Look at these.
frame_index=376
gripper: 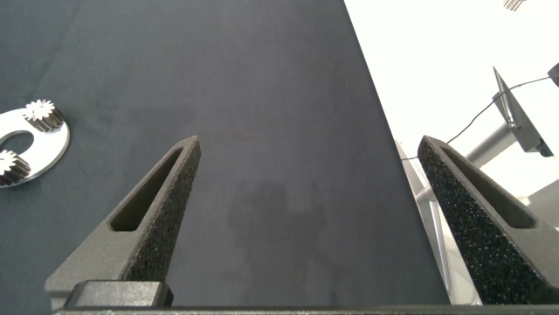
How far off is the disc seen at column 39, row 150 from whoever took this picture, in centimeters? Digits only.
41.7
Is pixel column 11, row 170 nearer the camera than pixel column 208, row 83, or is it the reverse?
pixel column 11, row 170
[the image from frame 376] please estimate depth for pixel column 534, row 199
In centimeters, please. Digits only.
65.1
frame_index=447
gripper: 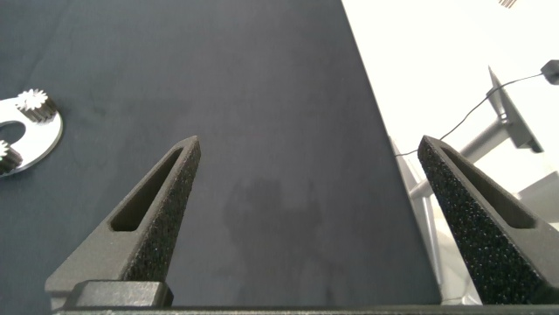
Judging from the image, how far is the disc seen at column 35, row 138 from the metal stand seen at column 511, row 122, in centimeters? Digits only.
91.6
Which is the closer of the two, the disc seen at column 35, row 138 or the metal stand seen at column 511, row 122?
disc
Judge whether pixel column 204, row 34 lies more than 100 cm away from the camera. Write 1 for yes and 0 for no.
0
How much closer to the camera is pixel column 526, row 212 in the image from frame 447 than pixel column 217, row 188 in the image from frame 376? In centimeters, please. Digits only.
33.1
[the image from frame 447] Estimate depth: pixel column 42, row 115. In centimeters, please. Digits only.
42.2
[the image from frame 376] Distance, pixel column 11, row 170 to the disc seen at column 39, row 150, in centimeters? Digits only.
5.6
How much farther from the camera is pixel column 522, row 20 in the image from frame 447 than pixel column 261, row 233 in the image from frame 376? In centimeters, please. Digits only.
29.4
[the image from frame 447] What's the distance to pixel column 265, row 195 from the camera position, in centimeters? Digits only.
41.0
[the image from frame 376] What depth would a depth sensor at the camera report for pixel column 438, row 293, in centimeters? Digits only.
36.0
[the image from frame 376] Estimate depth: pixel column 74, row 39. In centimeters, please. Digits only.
56.0
